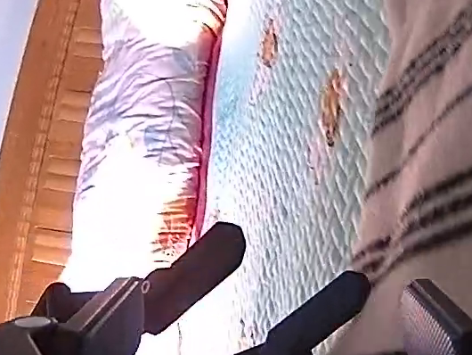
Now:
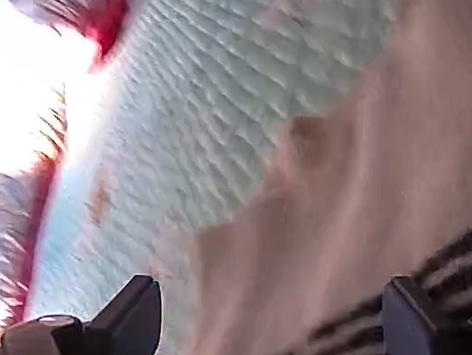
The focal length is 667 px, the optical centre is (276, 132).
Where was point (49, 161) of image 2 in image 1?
[212, 31]
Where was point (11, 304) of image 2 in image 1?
[189, 166]
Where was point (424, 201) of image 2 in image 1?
out of view
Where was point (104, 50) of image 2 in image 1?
out of view
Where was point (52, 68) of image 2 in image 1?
out of view
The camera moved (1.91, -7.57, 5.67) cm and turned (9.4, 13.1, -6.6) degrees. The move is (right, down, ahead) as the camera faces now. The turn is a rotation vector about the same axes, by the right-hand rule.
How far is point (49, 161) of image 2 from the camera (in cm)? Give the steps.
Same point in image 1: (212, 31)
Lens distortion: too large to triangulate
Depth by eye ≈ 124.2 cm
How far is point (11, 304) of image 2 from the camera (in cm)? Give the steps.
Same point in image 1: (189, 166)
Lens distortion: too large to triangulate
Depth by eye ≈ 107.4 cm
